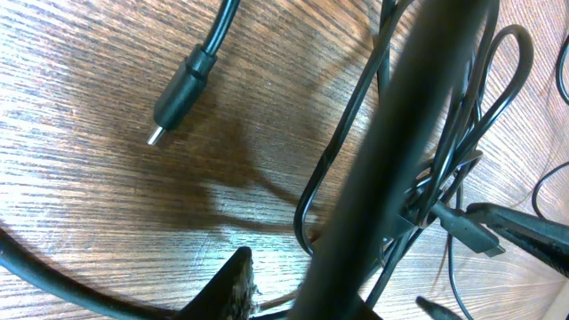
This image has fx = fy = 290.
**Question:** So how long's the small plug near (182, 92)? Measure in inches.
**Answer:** 1.2 in

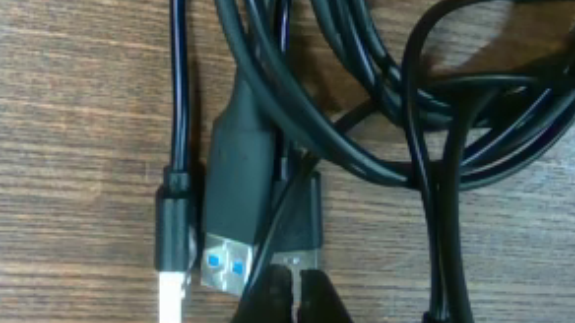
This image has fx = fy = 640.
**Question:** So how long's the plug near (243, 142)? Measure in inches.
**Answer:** 1.7 in

